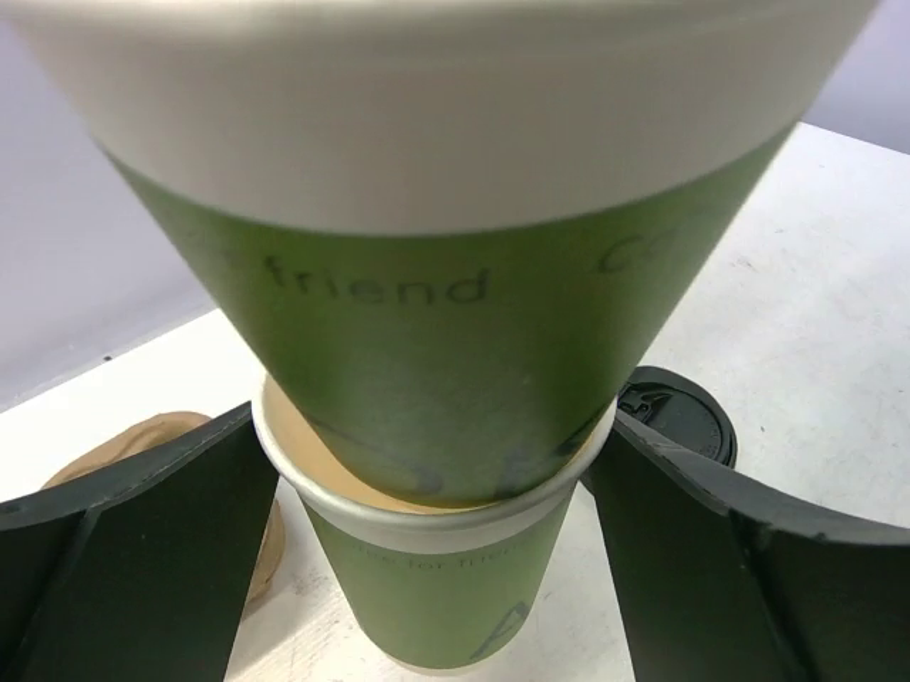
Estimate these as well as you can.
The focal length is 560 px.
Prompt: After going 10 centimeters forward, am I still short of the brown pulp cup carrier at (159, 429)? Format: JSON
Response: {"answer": false}

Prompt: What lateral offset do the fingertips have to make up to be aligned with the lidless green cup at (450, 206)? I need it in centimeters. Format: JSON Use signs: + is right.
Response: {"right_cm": 0.5}

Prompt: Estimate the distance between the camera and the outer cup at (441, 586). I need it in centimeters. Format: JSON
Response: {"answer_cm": 12.0}

